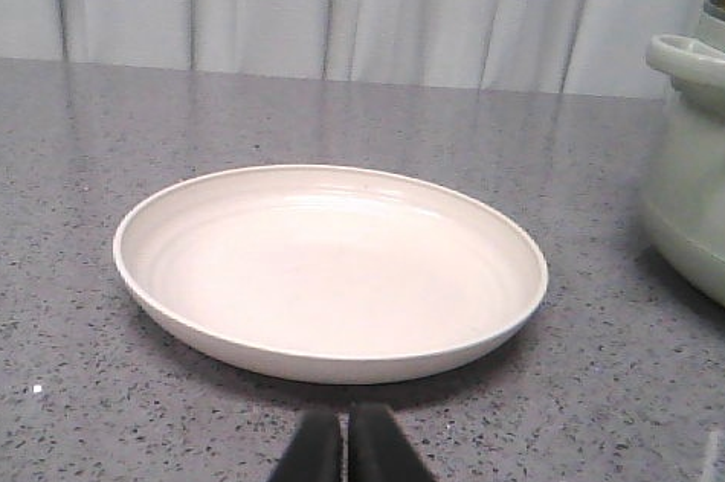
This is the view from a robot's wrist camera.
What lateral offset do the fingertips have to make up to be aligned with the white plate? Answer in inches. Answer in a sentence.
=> I'd say 0.4 in left.
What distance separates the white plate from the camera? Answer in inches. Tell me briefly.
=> Depth: 14.4 in.
